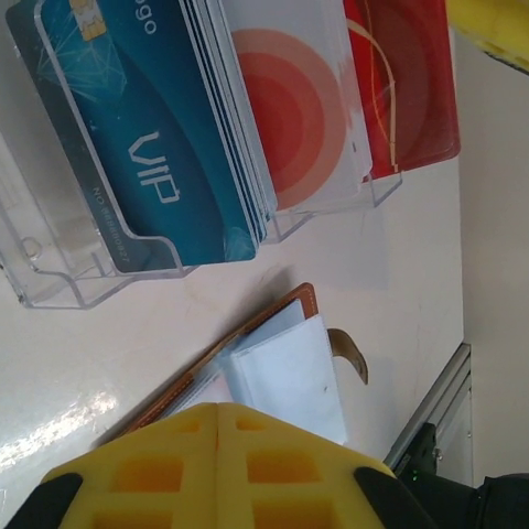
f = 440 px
To get the red card at (409, 89) farther from the gripper, should someone slide it left or right in the camera image?
Answer: Right
If you covered the half of the photo that doesn't show the teal card marked VIP at (157, 144), which half would stay visible, left or right?
Answer: Left
Which side of the red card at (409, 89) is the inner side, facing the teal card marked VIP at (157, 144), in the image, right or left?
Answer: Left
